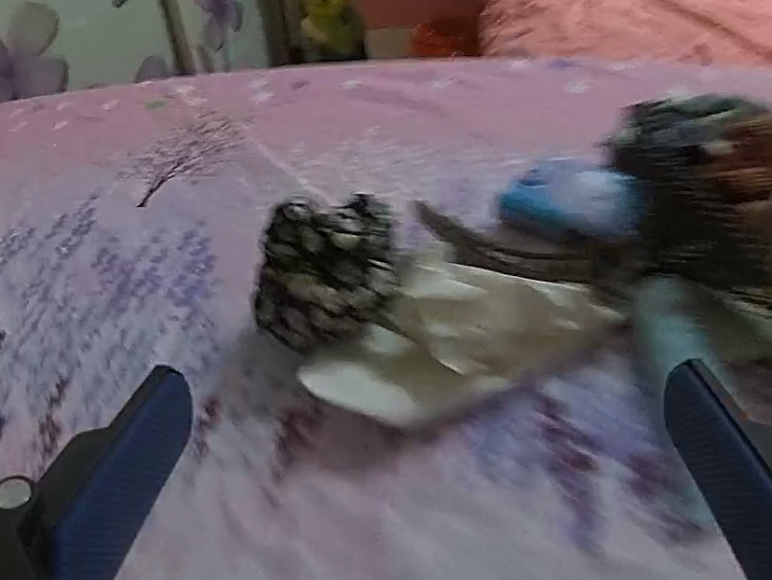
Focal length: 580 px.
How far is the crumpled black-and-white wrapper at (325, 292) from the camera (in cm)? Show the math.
Actual span ~ 6.1 cm
Edge pixels: (320, 203), (329, 345)
Span in pixels = sqrt((329 - 320)**2 + (345 - 203)**2) = 142 px
Distance from the camera = focal length * actual span / span in pixels = 580 * 6.1 / 142 = 24.9 cm
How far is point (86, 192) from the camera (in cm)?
37.1
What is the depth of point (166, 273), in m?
0.29
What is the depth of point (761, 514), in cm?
7.0
